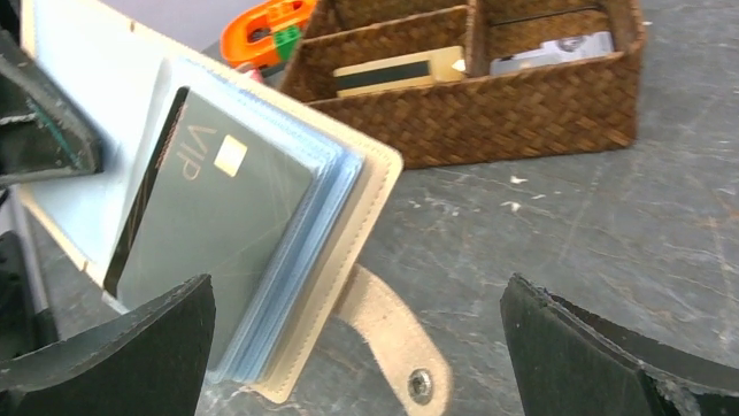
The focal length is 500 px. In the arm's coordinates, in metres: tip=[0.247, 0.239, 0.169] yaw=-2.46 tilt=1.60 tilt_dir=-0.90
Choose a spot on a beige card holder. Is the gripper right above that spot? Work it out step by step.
Beige card holder: at (346, 293)
Where the gripper would land: (365, 296)
Offset right in the picture ≈ -0.007 m
Offset up in the picture ≈ 0.003 m
Picture right, in the arm's axes = (cos(yaw), sin(yaw)) = (cos(-2.46), sin(-2.46)) = (-0.777, -0.630)
Picture up, in the arm's axes = (-sin(yaw), cos(yaw)) = (0.630, -0.777)
Move = offset right × picture right + offset up × picture up = -0.007 × (-0.777, -0.630) + 0.003 × (0.630, -0.777) = (0.007, 0.002) m
New position = tip + move = (0.247, 0.239) + (0.007, 0.002) = (0.254, 0.241) m
Distance to move = √(0.007² + 0.002²) = 0.007 m
Lined up (within 0.02 m)? 0.007 < 0.02, so yes
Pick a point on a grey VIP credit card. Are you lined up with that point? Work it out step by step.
Grey VIP credit card: at (224, 185)
Where the gripper would land: (365, 296)
Offset right in the picture ≈ -0.035 m
Offset up in the picture ≈ 0.026 m
Picture right, in the arm's axes = (cos(yaw), sin(yaw)) = (cos(-2.46), sin(-2.46)) = (-0.777, -0.630)
Picture up, in the arm's axes = (-sin(yaw), cos(yaw)) = (0.630, -0.777)
Move = offset right × picture right + offset up × picture up = -0.035 × (-0.777, -0.630) + 0.026 × (0.630, -0.777) = (0.044, 0.002) m
New position = tip + move = (0.247, 0.239) + (0.044, 0.002) = (0.291, 0.241) m
Distance to move = √(0.044² + 0.002²) = 0.044 m
Lined up (within 0.02 m)? 0.044 ≥ 0.02, so no
